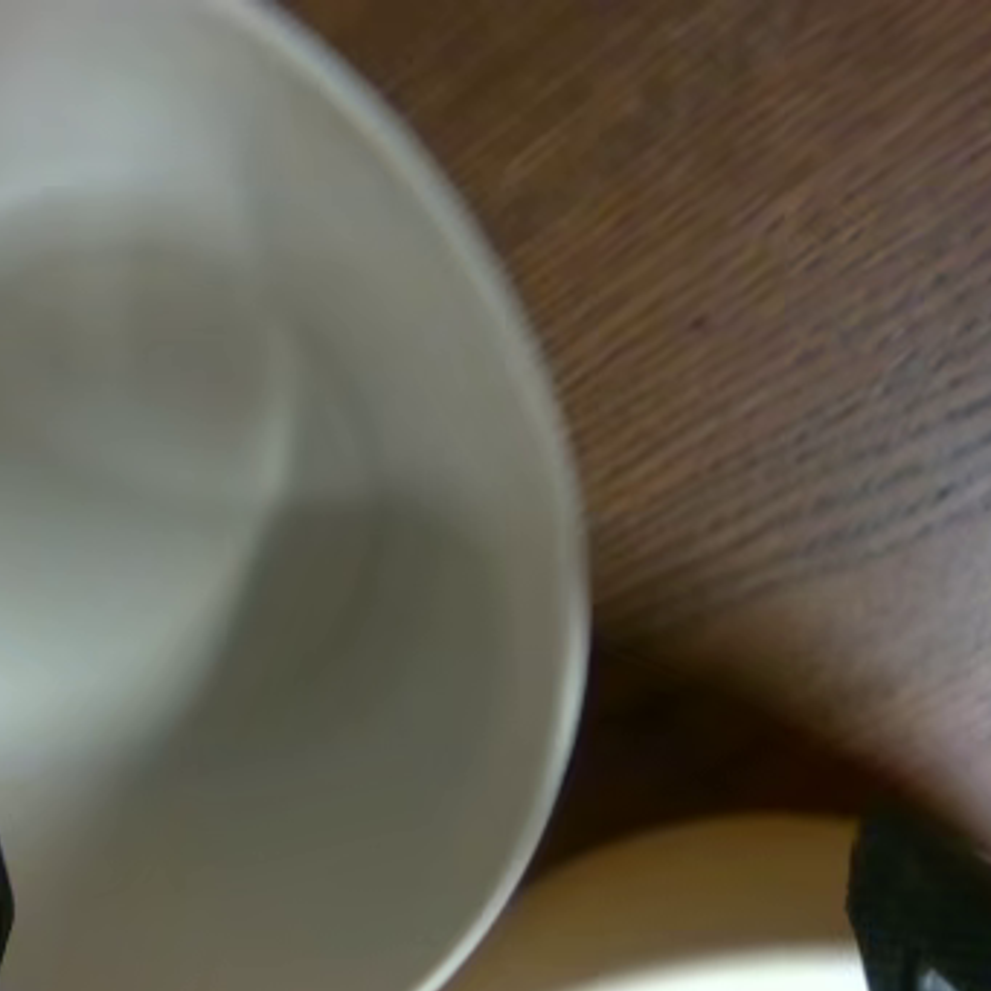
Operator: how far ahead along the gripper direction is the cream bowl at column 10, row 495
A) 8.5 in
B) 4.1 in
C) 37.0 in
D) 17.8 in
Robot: B) 4.1 in
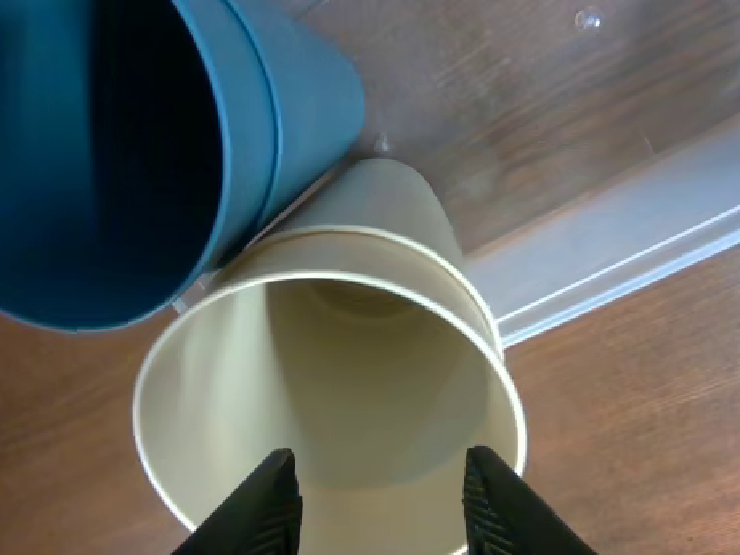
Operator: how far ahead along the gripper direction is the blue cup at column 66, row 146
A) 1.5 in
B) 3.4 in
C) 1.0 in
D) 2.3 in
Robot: B) 3.4 in
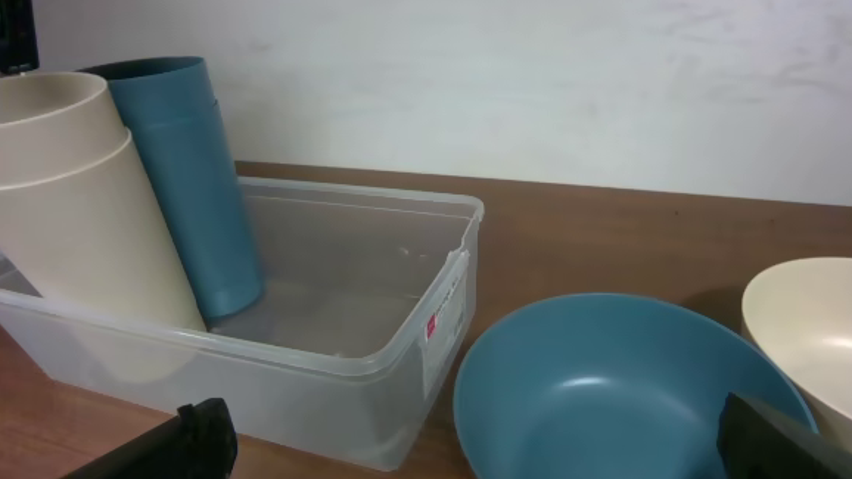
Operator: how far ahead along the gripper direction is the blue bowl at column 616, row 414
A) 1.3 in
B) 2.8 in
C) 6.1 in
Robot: C) 6.1 in
